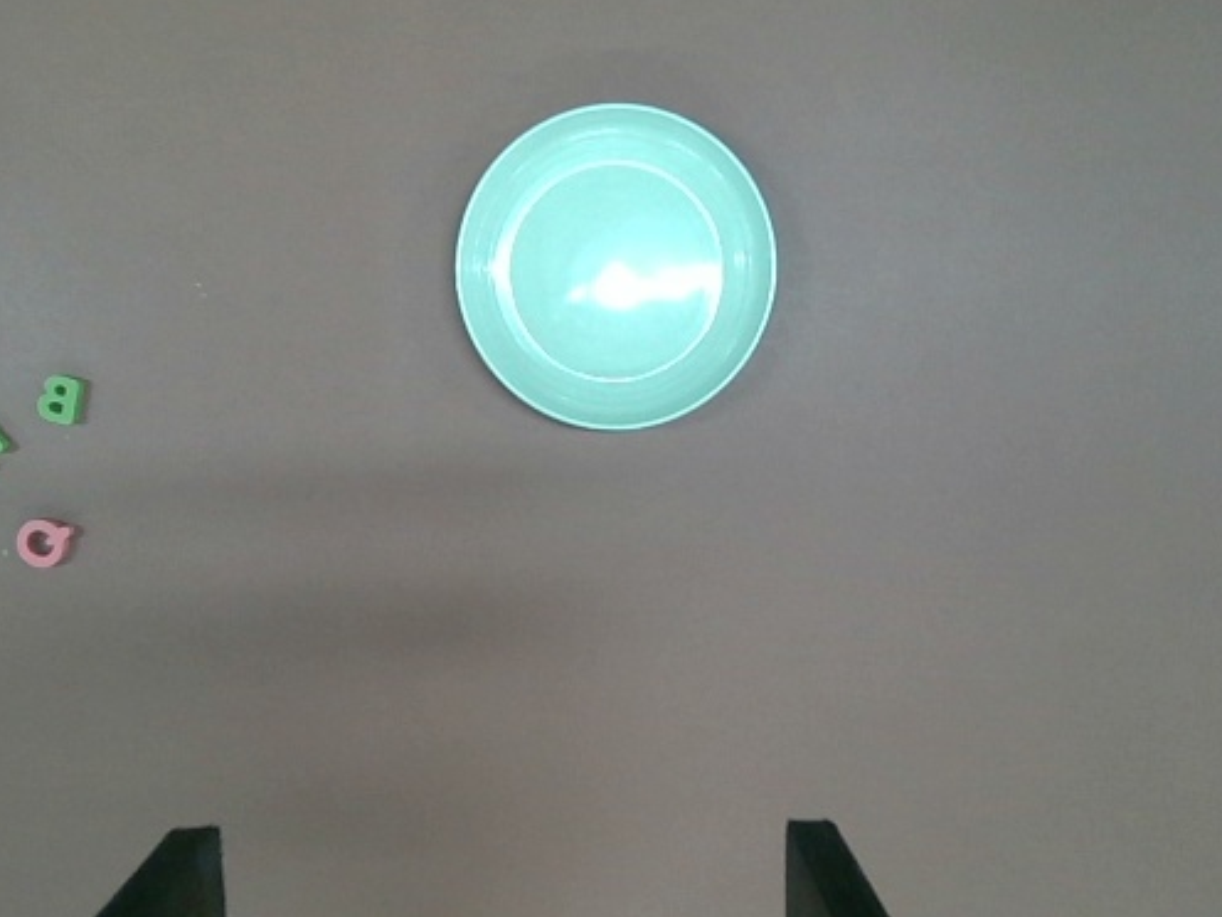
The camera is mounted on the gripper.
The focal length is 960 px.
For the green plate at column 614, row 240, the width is 0.197m.
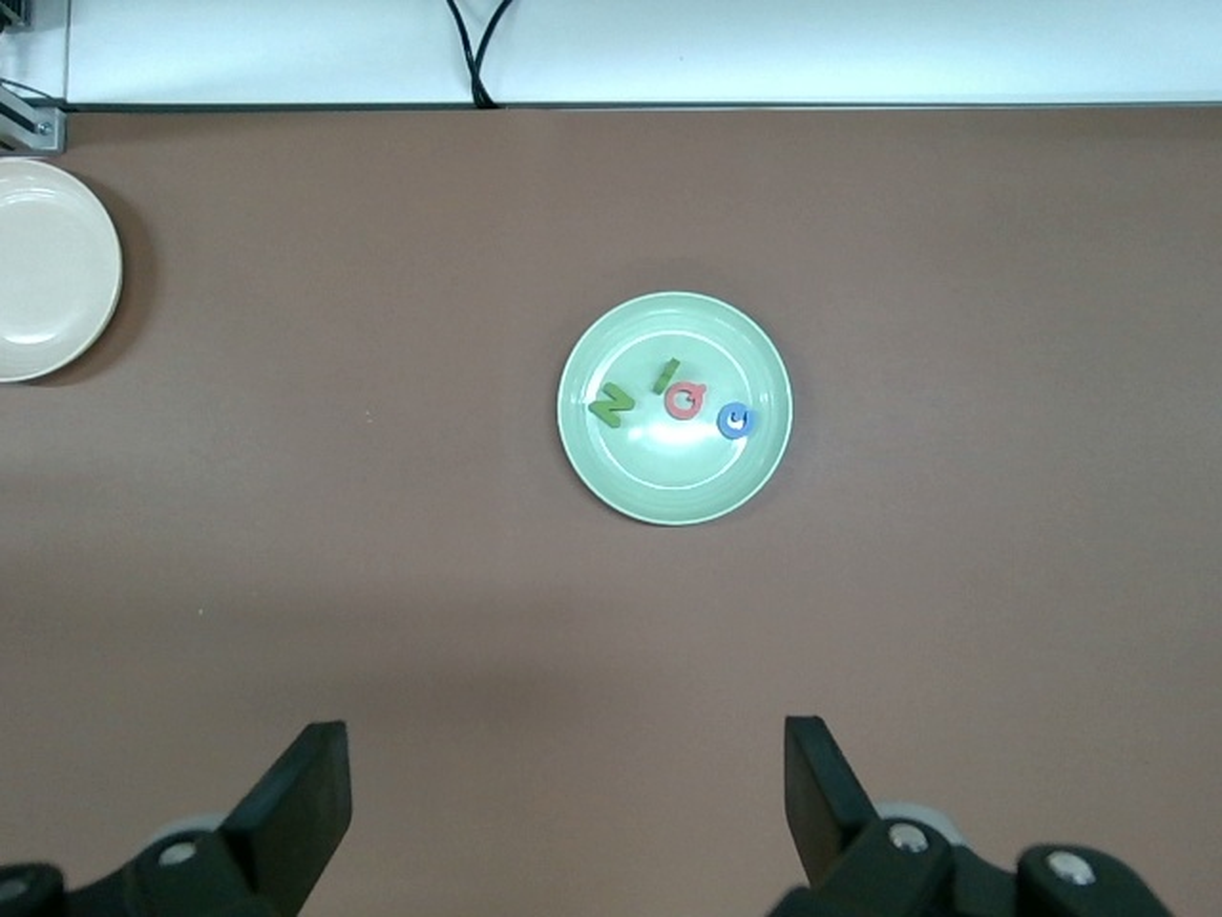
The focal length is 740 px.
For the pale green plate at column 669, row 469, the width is 0.198m.
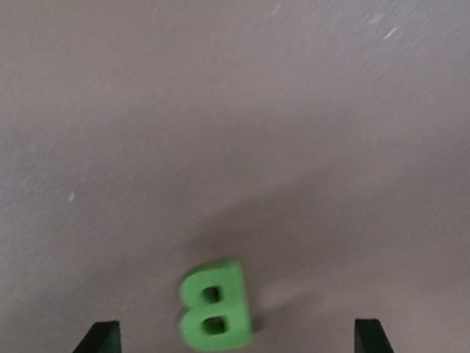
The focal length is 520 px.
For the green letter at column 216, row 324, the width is 0.023m.
